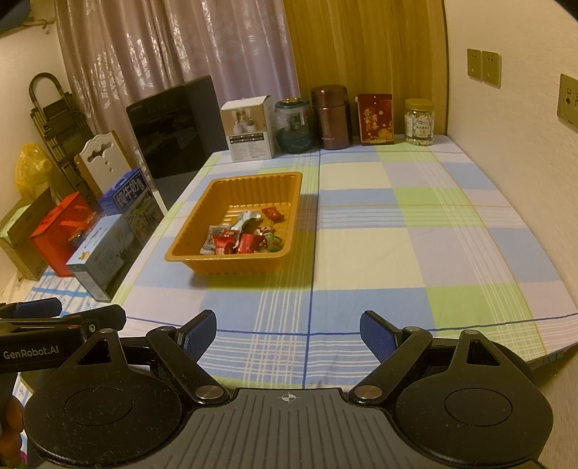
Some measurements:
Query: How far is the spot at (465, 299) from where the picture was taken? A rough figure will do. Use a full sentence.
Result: From the viewpoint of this photo, the spot at (465, 299) is 33 cm away.
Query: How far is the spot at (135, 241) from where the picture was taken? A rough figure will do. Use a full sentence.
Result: From the viewpoint of this photo, the spot at (135, 241) is 97 cm away.
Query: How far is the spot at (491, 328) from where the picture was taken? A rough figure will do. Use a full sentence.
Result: From the viewpoint of this photo, the spot at (491, 328) is 29 cm away.
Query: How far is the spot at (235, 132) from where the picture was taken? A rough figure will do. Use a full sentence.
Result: From the viewpoint of this photo, the spot at (235, 132) is 76 cm away.
